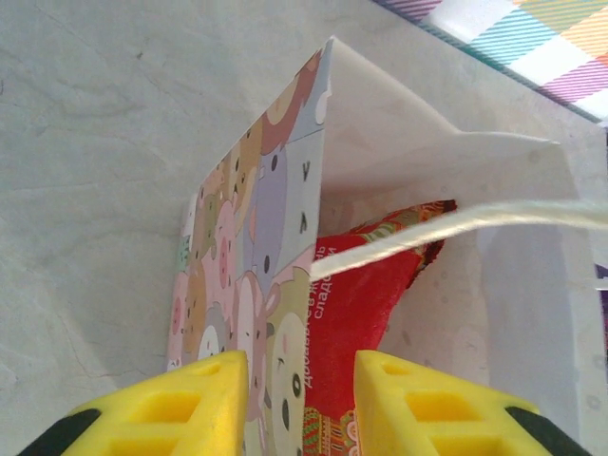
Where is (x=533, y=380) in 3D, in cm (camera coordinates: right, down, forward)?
(10.9, 7.0, 17.1)

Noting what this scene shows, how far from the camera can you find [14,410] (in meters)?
0.274

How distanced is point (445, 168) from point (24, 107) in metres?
0.327

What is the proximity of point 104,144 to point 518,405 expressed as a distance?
35.0cm

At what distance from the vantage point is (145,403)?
0.068 m

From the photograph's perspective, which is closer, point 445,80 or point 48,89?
point 48,89

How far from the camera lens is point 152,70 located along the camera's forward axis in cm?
35.1

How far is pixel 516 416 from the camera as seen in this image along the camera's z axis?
60 millimetres

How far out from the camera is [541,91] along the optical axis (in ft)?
2.118

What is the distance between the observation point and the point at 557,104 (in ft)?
2.110

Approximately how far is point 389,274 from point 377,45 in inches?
15.34

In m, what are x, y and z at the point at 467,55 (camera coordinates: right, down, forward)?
(0.255, -0.262, 0.557)

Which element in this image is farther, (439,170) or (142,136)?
(142,136)

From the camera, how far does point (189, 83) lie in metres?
0.365

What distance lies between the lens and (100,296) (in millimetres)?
308

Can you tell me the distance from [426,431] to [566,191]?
0.148 m

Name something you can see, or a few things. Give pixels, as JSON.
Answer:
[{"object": "white rope handle", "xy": [457, 228]}]

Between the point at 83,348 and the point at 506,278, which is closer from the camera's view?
the point at 506,278
